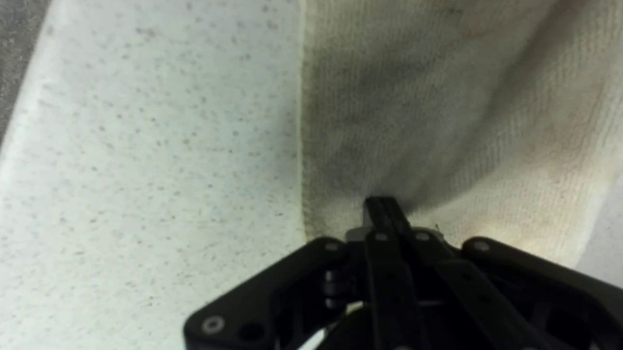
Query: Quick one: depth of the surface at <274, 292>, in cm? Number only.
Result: 9.8
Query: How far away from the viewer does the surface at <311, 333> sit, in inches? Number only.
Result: 4.5
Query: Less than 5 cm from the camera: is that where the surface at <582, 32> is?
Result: No
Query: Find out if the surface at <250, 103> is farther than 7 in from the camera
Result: No
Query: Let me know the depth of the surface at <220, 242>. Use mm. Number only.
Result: 156
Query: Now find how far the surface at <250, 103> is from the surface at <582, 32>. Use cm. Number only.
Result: 12.1
